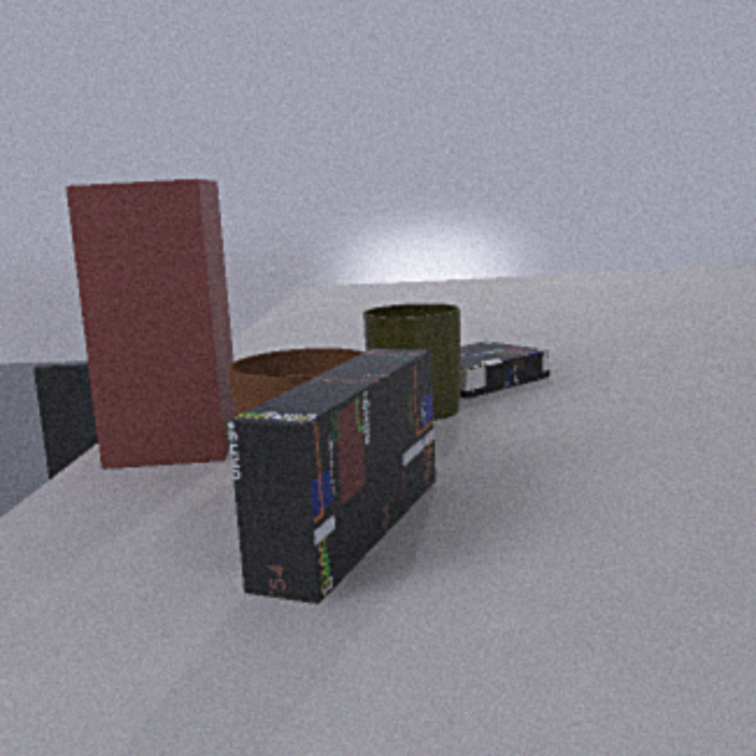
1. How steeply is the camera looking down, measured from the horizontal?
12°
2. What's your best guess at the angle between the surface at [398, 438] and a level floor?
90°
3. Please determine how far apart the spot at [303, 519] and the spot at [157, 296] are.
17.9 centimetres
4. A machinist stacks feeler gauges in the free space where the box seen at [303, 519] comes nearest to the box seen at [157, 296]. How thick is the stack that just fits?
8.3 centimetres
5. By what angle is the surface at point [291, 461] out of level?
90°
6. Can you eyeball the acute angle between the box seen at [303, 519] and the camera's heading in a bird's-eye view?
23°
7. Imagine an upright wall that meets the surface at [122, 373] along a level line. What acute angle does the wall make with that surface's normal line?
90°
